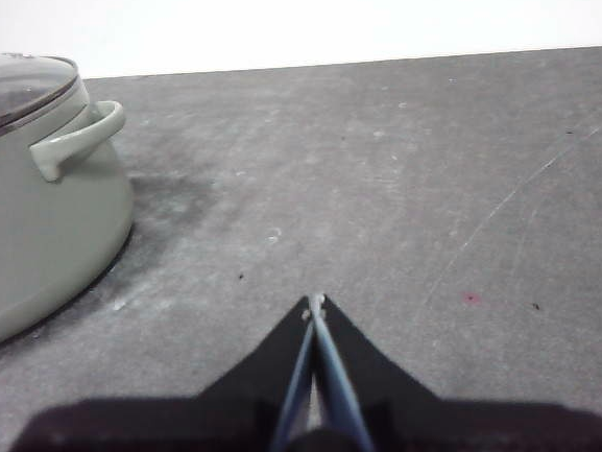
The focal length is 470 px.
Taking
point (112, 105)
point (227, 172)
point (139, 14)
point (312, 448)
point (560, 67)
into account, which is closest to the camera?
point (312, 448)

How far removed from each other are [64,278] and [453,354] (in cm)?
24.8

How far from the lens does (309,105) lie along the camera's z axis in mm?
618

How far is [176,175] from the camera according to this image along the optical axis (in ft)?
1.640

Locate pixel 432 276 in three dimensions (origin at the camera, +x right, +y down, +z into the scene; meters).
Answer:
(0.088, 0.034, 0.314)

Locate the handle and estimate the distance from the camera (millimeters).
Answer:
(78, 140), 284 millimeters

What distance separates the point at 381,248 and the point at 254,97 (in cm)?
40.7

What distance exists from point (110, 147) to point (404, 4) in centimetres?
52.6

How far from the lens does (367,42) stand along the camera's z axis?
0.737 meters

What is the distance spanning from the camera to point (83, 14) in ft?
2.750

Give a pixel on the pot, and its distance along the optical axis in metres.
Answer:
(35,230), 0.292 metres

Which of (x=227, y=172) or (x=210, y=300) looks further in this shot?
(x=227, y=172)

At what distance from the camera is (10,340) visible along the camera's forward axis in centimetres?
32.5

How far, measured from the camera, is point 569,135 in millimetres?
444

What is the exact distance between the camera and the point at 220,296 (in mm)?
330

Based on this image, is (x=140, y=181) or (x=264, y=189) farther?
(x=140, y=181)

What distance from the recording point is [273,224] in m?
0.395

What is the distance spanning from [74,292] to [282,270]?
144 millimetres

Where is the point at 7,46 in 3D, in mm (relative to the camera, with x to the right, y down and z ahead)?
(-566, -348, 921)
